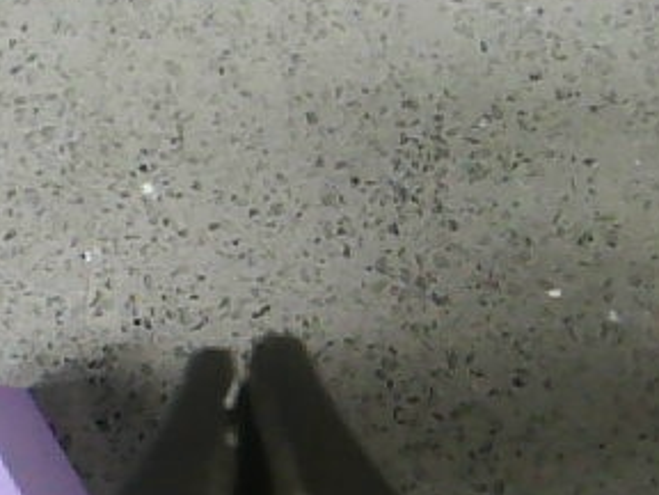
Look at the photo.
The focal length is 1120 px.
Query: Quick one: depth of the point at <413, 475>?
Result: 26.5 cm from the camera.
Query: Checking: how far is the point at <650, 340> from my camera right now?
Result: Estimated at 27.2 cm.
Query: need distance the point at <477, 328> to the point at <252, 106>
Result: approx 7.5 cm
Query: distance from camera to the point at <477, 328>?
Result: 27.0 cm, roughly.
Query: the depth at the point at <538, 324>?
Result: 27.1 cm, roughly.
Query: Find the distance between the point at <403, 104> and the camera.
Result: Depth: 27.8 cm.
